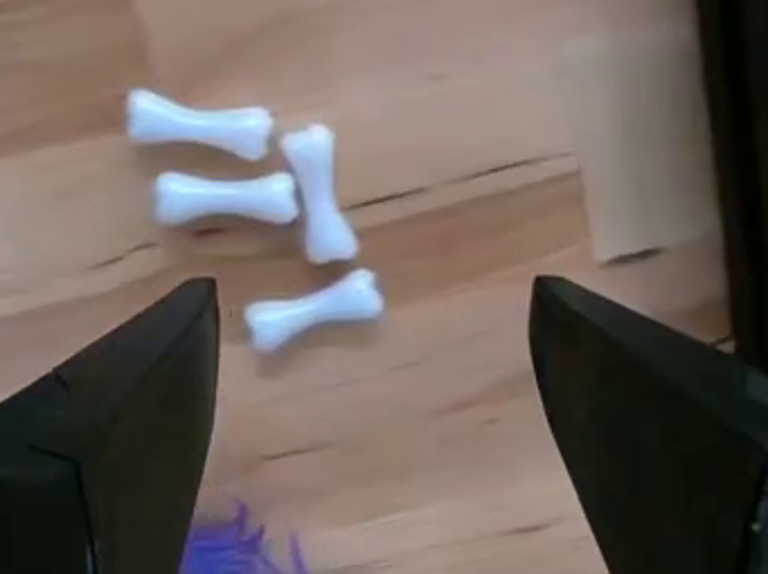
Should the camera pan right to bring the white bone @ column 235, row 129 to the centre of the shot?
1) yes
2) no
2)
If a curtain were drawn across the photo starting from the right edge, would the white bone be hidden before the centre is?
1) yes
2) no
2)
